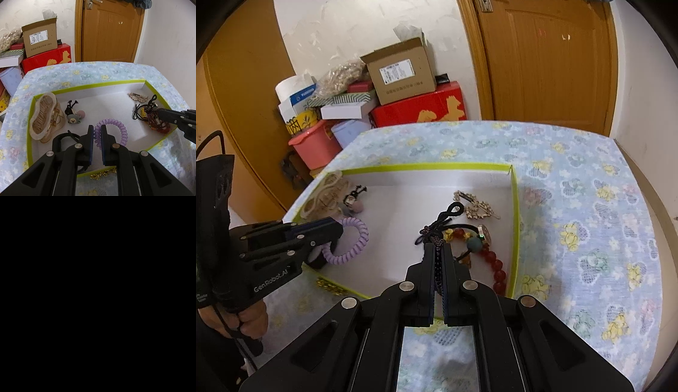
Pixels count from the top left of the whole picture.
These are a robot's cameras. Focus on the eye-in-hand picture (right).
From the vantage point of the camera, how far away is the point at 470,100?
81.2 centimetres

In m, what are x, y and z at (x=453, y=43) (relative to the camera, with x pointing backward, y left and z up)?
(-0.598, -0.076, 0.708)

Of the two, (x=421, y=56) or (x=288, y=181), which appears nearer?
(x=421, y=56)

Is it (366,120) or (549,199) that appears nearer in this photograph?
(549,199)

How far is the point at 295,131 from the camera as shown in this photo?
0.641 m

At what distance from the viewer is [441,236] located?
0.540 ft

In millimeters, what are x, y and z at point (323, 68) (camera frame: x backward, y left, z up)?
(-655, 597, 711)

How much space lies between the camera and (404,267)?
0.530ft

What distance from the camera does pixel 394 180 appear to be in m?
0.238

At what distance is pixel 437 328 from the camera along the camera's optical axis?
0.119m

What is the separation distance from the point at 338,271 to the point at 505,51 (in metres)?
0.936

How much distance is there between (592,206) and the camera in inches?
5.90

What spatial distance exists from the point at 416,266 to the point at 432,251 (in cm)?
1.8

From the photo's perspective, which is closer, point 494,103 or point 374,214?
point 374,214

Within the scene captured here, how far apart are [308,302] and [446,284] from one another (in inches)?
7.18

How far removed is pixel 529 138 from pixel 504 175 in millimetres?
128

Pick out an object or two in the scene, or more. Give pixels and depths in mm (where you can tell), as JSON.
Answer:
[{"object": "gold clip", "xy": [476, 205], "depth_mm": 182}, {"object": "dark beaded bracelet", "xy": [439, 266]}, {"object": "red bead bracelet", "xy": [497, 266]}, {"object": "purple spiral hair tie", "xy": [352, 241]}]

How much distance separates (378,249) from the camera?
0.182m
